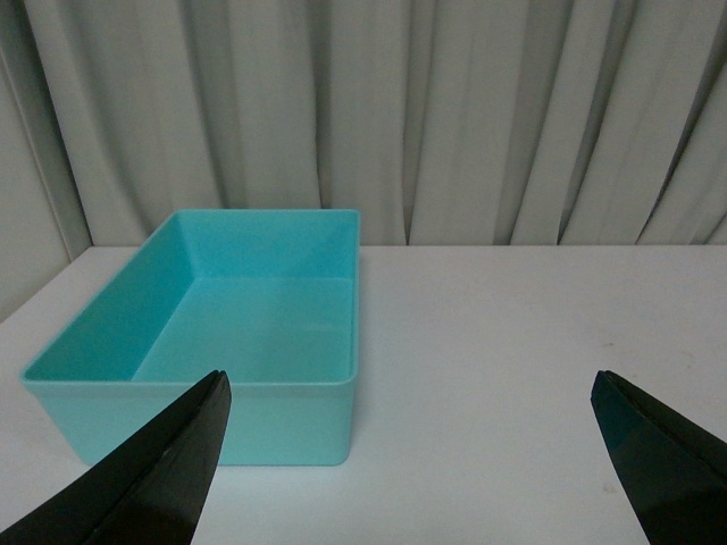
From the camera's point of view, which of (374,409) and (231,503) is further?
(374,409)

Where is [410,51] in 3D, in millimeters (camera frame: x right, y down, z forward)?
(58, -278, 552)

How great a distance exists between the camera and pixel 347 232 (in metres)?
0.580

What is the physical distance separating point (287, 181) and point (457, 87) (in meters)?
0.253

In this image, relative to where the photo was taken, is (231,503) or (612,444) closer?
(612,444)

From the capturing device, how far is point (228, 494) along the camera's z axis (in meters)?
0.349

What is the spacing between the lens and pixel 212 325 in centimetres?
52.7

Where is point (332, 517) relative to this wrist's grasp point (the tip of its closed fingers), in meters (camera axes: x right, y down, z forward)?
(-0.032, 0.156, 0.233)

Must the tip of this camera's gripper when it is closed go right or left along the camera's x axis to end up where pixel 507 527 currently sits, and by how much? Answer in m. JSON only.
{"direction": "right", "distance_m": 0.097}

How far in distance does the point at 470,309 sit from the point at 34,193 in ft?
1.920

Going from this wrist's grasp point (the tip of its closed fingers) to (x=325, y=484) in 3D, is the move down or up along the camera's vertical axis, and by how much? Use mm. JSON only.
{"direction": "down", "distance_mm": 141}

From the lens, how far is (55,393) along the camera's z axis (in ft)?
1.011

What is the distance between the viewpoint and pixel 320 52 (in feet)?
1.827

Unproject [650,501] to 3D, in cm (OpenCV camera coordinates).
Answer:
(5.3, 4.1, 8.4)

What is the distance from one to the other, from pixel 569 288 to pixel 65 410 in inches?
23.15

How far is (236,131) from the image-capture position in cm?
60.2

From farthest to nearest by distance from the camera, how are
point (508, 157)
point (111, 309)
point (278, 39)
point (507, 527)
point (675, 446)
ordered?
point (508, 157), point (278, 39), point (111, 309), point (507, 527), point (675, 446)

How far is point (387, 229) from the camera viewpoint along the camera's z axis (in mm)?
669

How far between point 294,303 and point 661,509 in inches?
19.81

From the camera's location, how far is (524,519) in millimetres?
336

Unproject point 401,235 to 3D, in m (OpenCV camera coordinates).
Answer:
(0.057, -0.065, 0.675)

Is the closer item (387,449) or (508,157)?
(387,449)

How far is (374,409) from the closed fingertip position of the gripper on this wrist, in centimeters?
34.2

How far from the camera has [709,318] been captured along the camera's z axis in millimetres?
556

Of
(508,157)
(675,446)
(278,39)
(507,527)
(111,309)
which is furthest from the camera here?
(508,157)

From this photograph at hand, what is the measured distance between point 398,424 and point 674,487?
1.147ft
